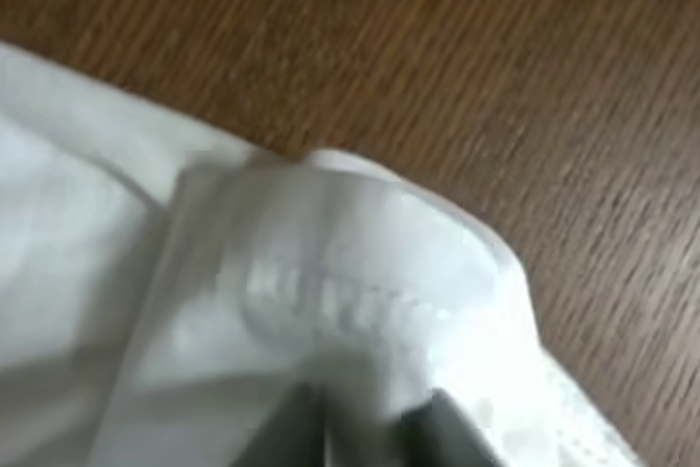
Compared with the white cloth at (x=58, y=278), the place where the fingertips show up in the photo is lower.
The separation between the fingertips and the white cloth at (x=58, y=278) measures 62 mm.
